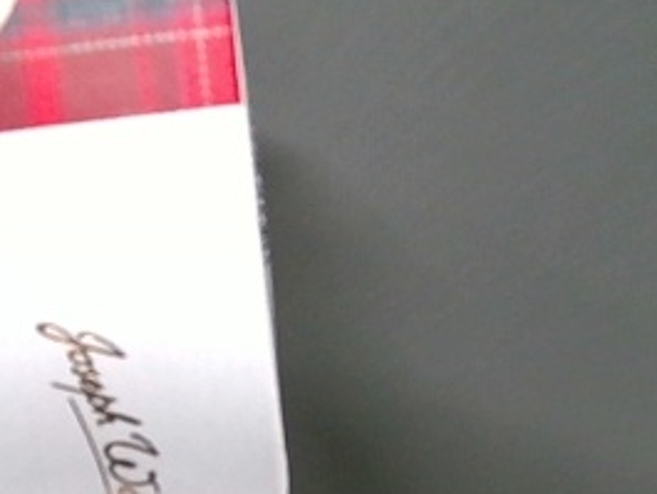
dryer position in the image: not found
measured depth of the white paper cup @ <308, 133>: white paper cup not found
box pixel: <102, 410>
